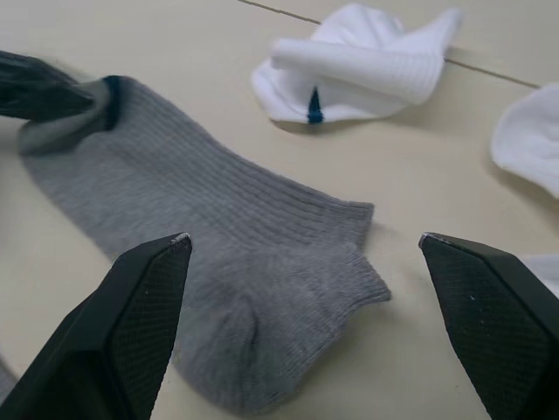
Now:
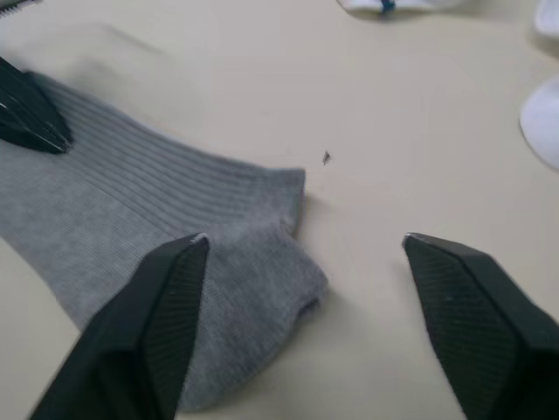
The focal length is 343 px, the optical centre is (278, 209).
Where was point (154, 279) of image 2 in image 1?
on the gripper
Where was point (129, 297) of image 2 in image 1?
on the gripper
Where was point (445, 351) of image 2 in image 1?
on the gripper
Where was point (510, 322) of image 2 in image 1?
on the gripper
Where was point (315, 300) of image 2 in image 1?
moved
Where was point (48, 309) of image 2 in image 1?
out of view
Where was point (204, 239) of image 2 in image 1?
on the gripper
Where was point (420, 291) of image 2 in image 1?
on the gripper
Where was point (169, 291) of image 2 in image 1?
on the gripper
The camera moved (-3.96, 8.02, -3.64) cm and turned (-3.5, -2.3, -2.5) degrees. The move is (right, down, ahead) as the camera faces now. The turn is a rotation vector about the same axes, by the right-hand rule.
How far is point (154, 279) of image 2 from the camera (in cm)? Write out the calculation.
In image 1: it moves with the camera, so can't triangulate
Depth by eye ≈ 6.9 cm
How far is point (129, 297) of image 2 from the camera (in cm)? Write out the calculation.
In image 1: it moves with the camera, so can't triangulate
Depth by eye ≈ 6.5 cm
